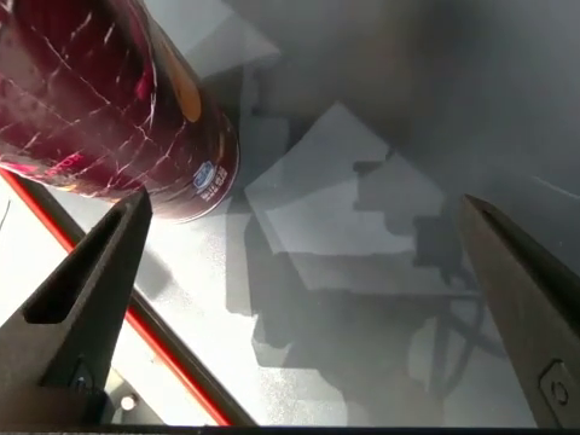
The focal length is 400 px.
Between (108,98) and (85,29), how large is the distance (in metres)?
0.018

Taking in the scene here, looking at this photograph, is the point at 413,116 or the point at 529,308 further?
the point at 413,116

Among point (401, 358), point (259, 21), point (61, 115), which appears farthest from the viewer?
point (259, 21)

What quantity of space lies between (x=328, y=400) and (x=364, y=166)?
120mm

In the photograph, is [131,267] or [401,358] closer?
[131,267]

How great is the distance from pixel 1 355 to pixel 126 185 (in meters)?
0.070

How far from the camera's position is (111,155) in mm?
109

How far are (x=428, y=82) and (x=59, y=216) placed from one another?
0.713 ft

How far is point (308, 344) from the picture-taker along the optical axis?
0.642 feet

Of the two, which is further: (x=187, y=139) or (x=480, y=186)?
(x=480, y=186)

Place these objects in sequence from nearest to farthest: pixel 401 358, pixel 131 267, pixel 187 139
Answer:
1. pixel 131 267
2. pixel 187 139
3. pixel 401 358

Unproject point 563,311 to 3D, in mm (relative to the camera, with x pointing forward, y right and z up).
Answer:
(80, 55, -19)

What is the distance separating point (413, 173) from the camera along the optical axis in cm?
21.1

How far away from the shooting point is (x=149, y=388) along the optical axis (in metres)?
0.198

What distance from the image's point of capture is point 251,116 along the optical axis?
21.8cm

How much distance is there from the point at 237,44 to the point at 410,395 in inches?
8.32

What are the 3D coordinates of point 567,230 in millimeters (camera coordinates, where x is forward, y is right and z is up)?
(207, 143, -7)

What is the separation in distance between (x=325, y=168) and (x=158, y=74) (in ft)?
0.388

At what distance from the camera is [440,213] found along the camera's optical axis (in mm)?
208

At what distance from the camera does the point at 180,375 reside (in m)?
0.193

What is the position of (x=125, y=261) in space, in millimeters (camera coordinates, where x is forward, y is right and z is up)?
(102, -43, -12)

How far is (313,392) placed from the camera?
19.2 cm

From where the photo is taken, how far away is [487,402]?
0.630 ft
